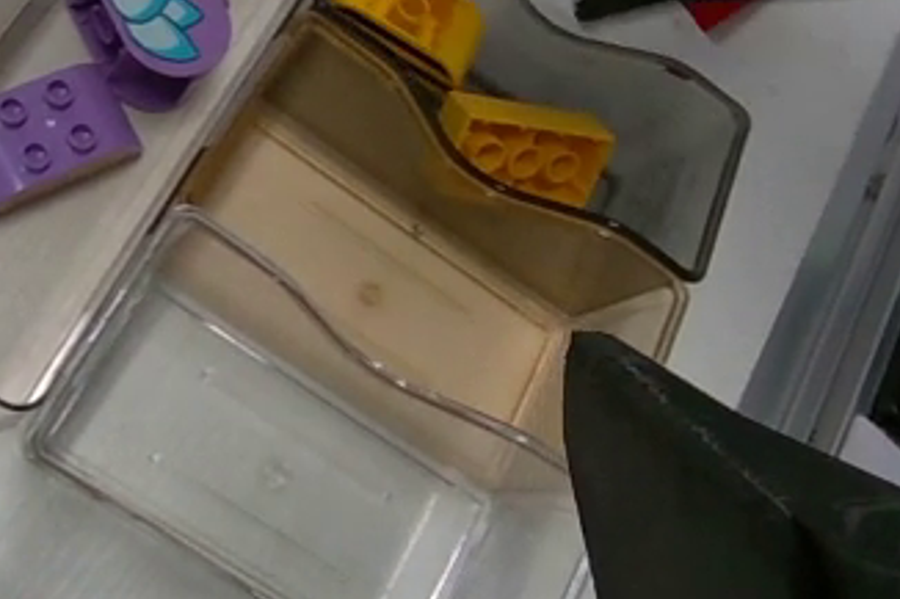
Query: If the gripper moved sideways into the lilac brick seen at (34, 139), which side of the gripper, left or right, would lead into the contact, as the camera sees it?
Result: Left
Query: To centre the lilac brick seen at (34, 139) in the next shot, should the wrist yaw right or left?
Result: Left
